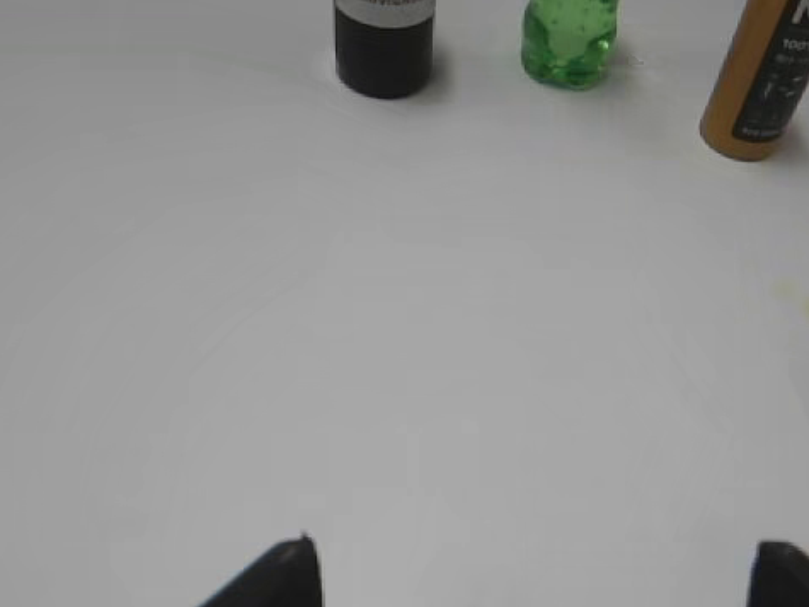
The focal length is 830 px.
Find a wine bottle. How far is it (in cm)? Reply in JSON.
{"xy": [382, 31], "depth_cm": 46.7}
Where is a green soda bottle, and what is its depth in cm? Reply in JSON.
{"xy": [571, 31], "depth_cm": 49.5}
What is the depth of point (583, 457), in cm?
36.8
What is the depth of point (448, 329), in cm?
40.4
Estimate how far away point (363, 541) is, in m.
0.335
